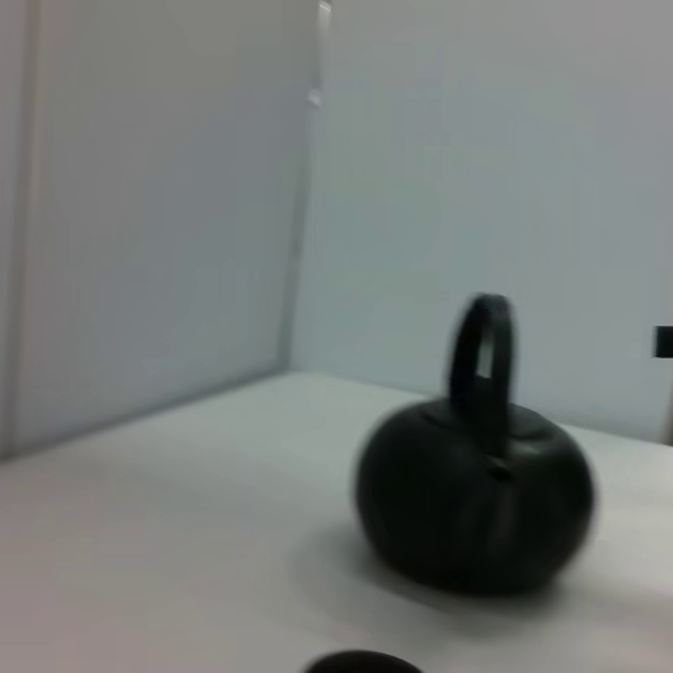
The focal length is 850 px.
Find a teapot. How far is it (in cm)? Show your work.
Pixel: (472, 491)
Edges: (411, 405), (584, 534)
Apparent span = √((584 − 411)² + (534 − 405)²) = 216 px
True span ≈ 11.1 cm
Depth = focal length × true span / apparent span = 850 × 11.1 / 216 = 43.7 cm
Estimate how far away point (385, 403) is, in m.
0.860
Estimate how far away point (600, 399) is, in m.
0.829
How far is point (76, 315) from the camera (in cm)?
58.6
